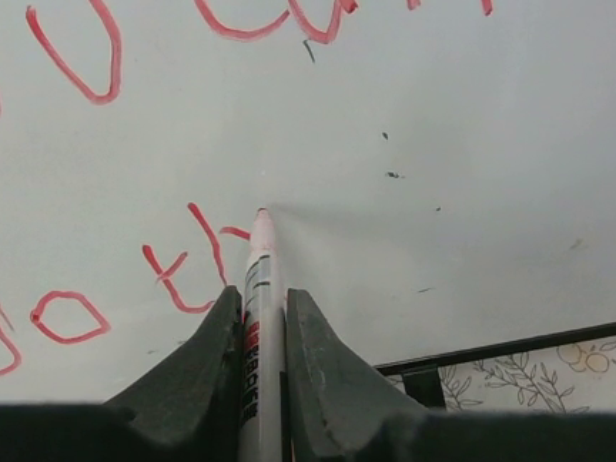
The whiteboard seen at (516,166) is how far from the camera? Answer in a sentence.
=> The z-distance from the camera to the whiteboard seen at (516,166) is 20.8 centimetres.
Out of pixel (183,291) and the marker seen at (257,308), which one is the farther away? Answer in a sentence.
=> Between pixel (183,291) and the marker seen at (257,308), the one lying at greater depth is pixel (183,291).
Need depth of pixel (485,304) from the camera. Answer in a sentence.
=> In camera coordinates, pixel (485,304) has a depth of 23.2 centimetres.
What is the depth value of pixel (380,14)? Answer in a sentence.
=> In this image, the depth of pixel (380,14) is roughly 18.3 centimetres.
